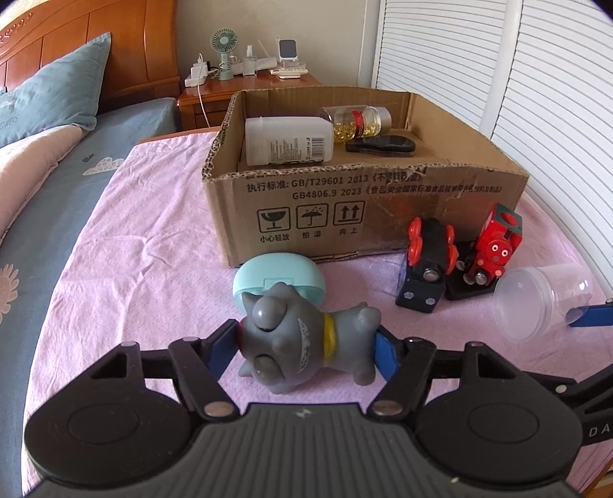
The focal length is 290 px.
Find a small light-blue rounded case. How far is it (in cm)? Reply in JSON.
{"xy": [263, 270], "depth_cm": 18.0}
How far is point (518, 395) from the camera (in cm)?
5.0
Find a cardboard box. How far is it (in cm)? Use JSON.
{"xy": [352, 204], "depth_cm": 17.6}
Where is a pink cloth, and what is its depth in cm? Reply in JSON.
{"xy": [145, 275], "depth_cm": 19.8}
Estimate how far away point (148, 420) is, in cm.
4.9
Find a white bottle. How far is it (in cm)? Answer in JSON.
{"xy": [284, 139], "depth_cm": 24.5}
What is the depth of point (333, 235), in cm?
19.4
